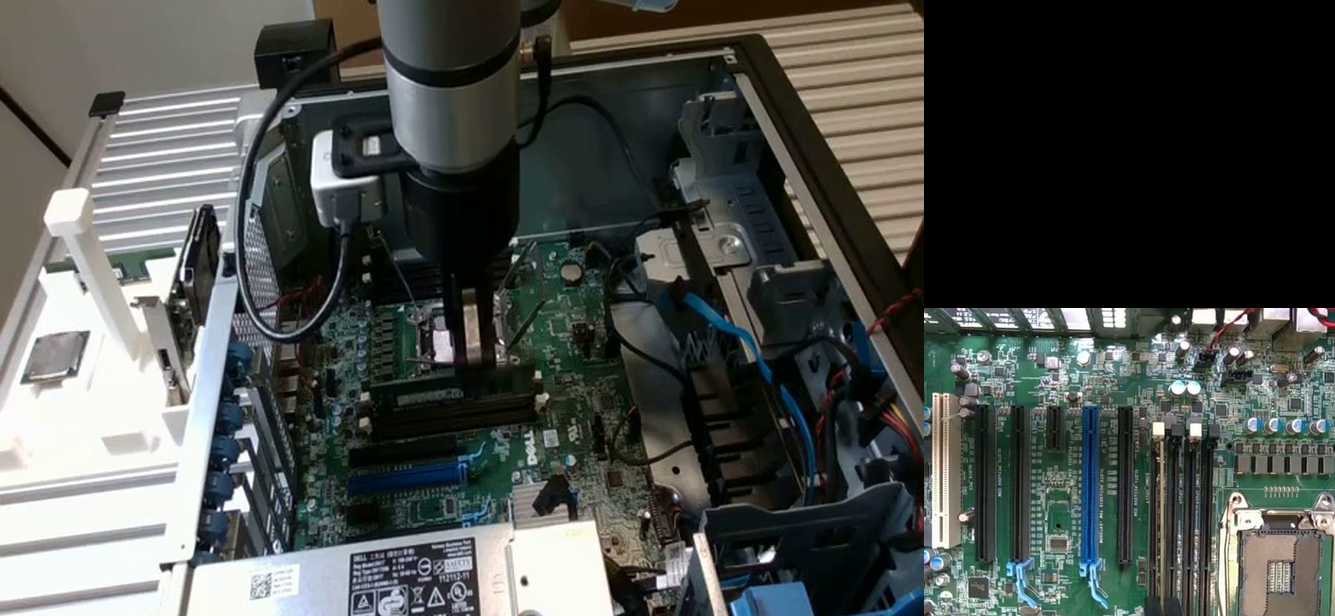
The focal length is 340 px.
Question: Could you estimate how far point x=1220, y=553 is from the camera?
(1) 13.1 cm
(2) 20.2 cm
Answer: (2) 20.2 cm

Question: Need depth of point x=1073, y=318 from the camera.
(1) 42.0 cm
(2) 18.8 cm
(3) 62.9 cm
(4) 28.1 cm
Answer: (2) 18.8 cm

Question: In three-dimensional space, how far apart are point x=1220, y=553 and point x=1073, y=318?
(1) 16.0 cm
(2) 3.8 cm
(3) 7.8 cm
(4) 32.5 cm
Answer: (1) 16.0 cm

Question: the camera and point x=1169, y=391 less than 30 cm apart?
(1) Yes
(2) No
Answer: (1) Yes

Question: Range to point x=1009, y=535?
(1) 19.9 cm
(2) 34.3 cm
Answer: (1) 19.9 cm

